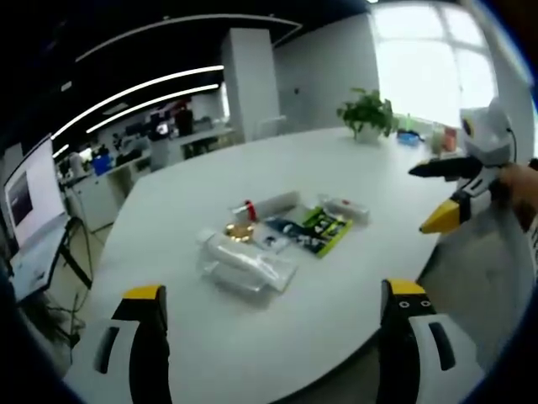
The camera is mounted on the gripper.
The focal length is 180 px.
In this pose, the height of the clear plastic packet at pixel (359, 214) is 3 centimetres.
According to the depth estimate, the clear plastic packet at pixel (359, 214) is 33 centimetres from the camera.
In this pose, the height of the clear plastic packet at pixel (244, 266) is 3 centimetres.
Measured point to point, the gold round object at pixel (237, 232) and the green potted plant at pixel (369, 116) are 93 centimetres apart.
